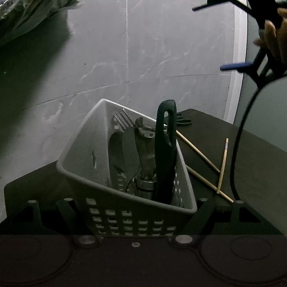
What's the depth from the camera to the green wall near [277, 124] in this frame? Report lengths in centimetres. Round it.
81
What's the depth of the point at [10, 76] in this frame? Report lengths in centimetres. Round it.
21
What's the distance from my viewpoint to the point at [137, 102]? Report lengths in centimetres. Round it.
46
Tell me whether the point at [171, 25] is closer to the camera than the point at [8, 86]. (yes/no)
no
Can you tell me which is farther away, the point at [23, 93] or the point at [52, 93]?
point at [52, 93]
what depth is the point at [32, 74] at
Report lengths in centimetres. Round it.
24
